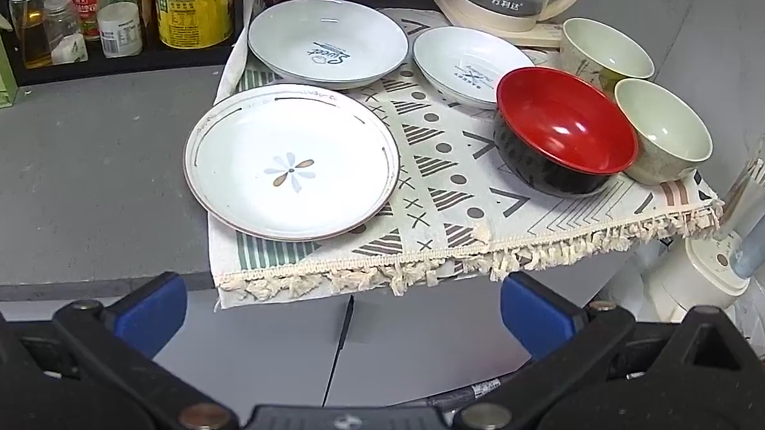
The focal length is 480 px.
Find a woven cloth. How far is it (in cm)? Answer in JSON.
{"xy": [453, 195], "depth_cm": 46.7}
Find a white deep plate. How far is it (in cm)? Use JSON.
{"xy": [328, 43], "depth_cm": 63.1}
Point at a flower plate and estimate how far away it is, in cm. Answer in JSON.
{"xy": [293, 162], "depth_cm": 46.6}
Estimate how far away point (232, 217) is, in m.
0.398
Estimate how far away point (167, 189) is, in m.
0.437
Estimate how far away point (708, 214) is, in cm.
51.6
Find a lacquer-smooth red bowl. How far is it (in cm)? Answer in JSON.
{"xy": [564, 130], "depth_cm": 52.0}
